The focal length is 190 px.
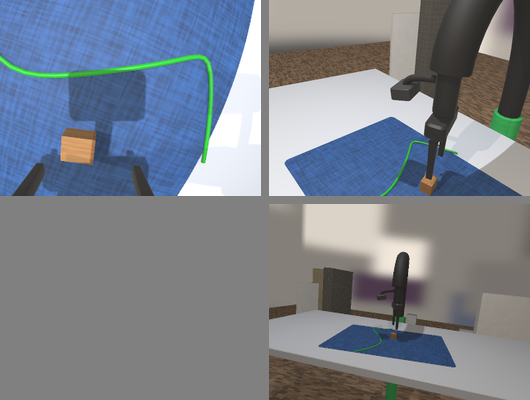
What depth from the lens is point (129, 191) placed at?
0.209 meters

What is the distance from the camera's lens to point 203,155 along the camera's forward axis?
0.693 feet

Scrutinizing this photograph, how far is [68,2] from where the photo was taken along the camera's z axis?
0.169 meters

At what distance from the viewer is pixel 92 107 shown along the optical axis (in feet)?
0.618

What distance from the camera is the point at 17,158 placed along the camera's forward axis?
0.605 feet

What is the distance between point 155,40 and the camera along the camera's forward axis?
0.188 metres
